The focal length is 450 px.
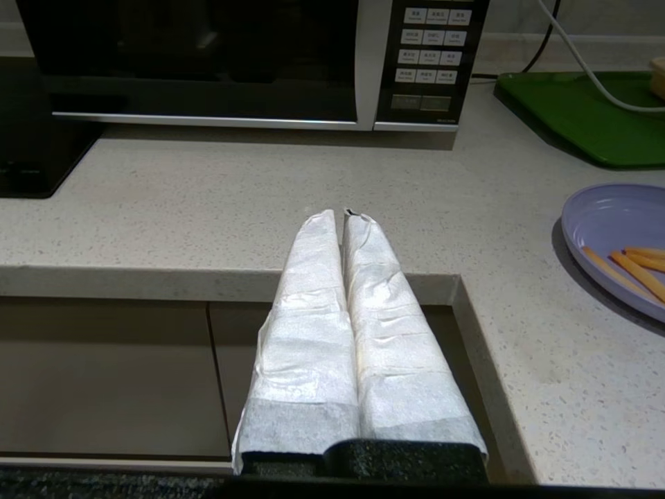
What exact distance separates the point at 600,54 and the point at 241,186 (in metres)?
0.762

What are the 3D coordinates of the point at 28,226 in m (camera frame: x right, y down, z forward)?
(-0.290, -0.022, 0.400)

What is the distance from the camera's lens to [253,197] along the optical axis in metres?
0.439

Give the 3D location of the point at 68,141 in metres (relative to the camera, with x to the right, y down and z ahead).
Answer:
(-0.317, -0.129, 0.508)

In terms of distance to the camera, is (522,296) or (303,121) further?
(303,121)

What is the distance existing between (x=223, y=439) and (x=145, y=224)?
0.324 m

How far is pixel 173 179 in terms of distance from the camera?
0.462m

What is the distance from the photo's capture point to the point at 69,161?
0.476m

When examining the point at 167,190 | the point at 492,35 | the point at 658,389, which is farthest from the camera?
the point at 492,35

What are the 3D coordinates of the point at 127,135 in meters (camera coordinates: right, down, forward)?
(-0.256, -0.141, 0.533)

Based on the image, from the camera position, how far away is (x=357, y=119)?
521 millimetres

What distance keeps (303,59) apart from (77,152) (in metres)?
0.279

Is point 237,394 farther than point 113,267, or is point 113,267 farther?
point 237,394

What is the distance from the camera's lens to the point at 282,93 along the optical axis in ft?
1.639

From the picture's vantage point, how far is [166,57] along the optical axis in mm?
466

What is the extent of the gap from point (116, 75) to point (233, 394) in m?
0.383

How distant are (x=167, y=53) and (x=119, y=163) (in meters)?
0.132

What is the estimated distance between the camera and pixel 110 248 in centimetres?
37.9

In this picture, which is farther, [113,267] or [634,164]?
[634,164]

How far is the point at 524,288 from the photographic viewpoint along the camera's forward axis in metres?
0.366

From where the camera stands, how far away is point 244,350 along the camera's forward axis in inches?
17.71

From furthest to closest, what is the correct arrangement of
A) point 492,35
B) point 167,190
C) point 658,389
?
point 492,35, point 167,190, point 658,389

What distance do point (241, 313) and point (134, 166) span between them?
21.5 cm
